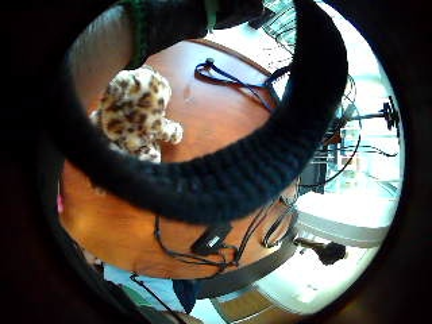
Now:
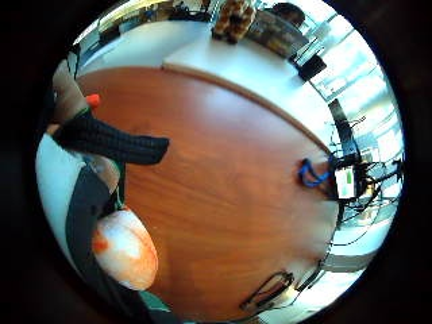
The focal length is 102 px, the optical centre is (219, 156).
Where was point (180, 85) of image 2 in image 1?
out of view
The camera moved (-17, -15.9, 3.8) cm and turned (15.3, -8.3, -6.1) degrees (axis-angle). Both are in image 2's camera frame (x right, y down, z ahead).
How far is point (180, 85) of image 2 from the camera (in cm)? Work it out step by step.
In image 1: out of view, so can't triangulate
Depth by eye ≈ 13.8 cm
